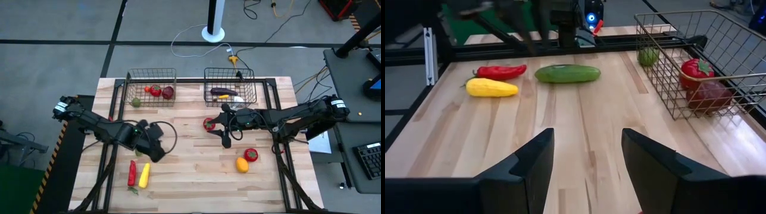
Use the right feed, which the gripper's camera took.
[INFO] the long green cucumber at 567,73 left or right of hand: Left.
